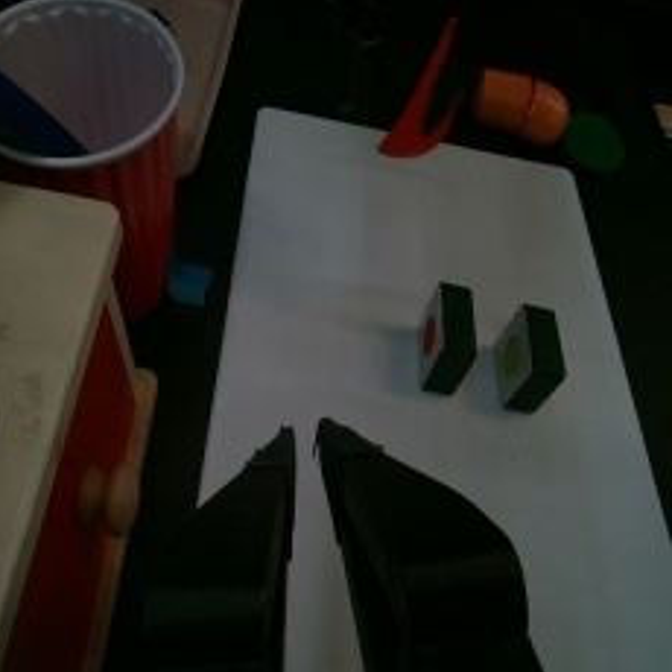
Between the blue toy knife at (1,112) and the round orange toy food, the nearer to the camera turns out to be the blue toy knife.
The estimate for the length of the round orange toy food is 75mm.
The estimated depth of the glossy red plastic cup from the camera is 254mm.
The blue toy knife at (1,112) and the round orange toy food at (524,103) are 357mm apart.
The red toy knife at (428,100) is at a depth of 382mm.
